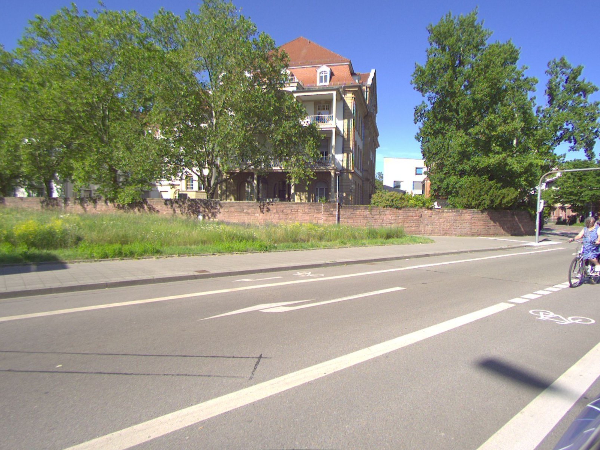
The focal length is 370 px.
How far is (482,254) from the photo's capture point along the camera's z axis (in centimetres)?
1703

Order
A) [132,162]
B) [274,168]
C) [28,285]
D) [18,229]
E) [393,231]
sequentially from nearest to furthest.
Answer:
[28,285]
[18,229]
[393,231]
[132,162]
[274,168]

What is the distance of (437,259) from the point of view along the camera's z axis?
14.4m

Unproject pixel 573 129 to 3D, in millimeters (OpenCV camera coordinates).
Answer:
(22535, -7515, 30466)

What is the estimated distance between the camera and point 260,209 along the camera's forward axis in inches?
1230

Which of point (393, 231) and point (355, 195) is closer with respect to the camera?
point (393, 231)

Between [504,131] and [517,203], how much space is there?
26.9ft

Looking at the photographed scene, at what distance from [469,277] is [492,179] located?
2615cm

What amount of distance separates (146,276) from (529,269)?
1143cm

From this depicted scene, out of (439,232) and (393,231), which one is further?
(439,232)

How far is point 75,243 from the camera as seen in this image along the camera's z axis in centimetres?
1171

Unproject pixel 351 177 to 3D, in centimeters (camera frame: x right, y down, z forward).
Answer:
(587, -516, 4211)

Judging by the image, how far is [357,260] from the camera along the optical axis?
13263 millimetres

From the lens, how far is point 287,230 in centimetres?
1787

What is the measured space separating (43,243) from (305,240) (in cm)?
1045

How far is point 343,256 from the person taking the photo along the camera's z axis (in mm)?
13586

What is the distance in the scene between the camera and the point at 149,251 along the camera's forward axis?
11678 mm

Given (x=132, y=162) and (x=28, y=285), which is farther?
(x=132, y=162)

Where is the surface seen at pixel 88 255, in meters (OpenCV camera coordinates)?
(-5.96, 0.83, 10.53)

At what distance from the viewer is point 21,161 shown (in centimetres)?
4078

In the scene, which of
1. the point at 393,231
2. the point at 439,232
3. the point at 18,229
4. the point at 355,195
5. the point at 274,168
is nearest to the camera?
the point at 18,229

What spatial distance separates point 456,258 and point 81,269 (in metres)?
13.1

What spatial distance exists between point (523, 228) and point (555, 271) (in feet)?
90.7
